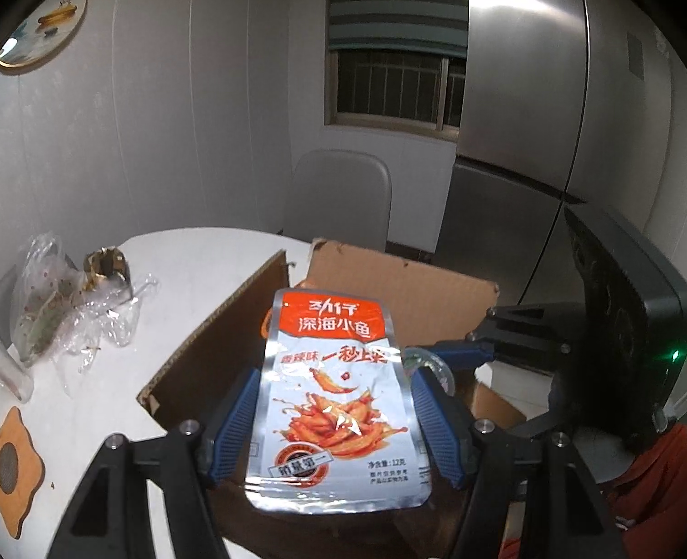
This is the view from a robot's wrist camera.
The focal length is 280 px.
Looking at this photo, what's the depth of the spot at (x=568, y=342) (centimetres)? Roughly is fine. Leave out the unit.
13
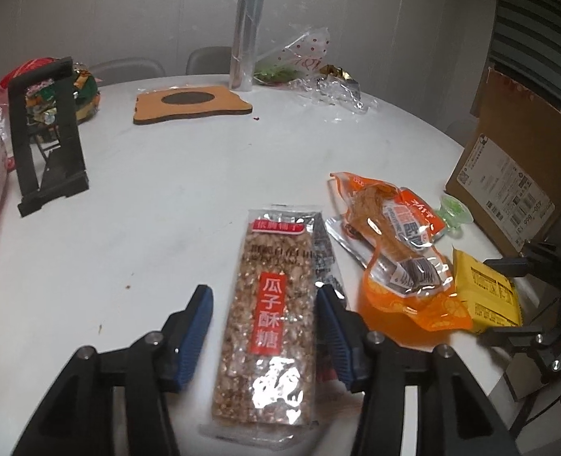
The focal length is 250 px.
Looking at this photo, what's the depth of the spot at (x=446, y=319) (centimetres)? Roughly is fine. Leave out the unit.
12
